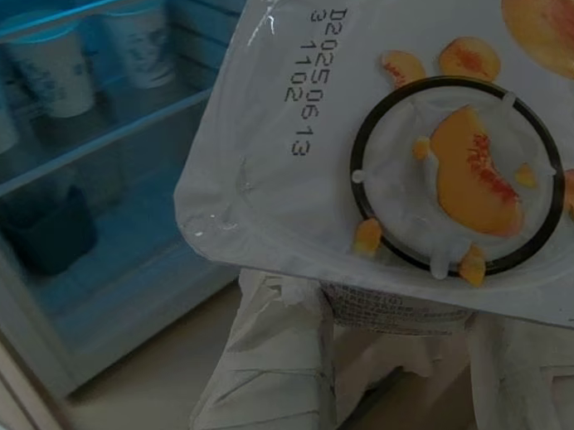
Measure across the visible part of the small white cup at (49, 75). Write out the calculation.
Actual size ~ 6.0 cm
Edge pixels: (26, 82), (85, 65)
Apparent size = sqrt((85 - 26)**2 + (82 - 65)**2) = 61 px
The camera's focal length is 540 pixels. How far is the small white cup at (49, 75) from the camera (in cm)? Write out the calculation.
Distance = focal length * actual size / apparent size = 540 * 6.0 / 61 = 53.1 cm
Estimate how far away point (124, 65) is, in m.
0.58
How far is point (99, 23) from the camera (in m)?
0.55
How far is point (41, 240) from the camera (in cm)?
57.1
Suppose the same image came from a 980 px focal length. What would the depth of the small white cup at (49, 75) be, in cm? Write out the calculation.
Distance = focal length * actual size / apparent size = 980 * 6.0 / 61 = 96.4 cm
